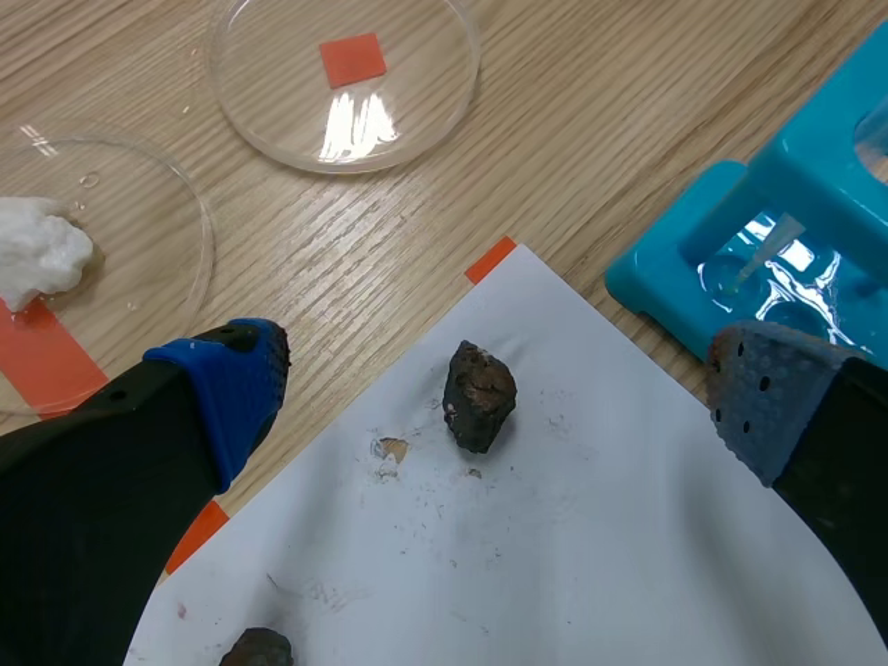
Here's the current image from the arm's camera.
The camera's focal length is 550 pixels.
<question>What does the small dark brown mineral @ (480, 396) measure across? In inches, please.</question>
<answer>0.7 in</answer>
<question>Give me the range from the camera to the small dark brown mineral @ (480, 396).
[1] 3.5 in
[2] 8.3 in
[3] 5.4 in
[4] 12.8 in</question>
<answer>3</answer>
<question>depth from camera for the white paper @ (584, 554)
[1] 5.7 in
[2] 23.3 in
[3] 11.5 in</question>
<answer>1</answer>
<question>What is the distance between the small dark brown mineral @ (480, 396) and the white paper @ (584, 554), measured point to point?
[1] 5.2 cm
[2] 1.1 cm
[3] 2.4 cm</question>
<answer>1</answer>
